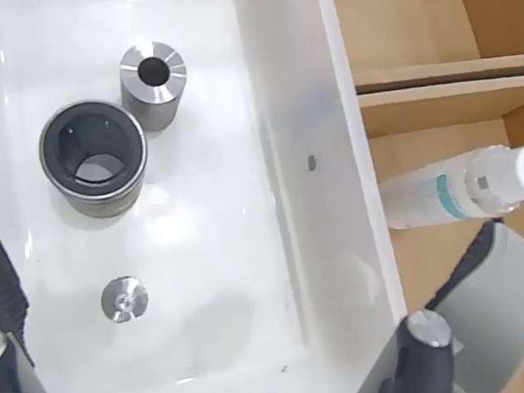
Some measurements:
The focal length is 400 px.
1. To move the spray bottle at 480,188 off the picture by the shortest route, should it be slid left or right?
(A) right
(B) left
(A) right
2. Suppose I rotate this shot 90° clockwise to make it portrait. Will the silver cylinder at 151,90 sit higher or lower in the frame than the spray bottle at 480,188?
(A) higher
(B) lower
(A) higher
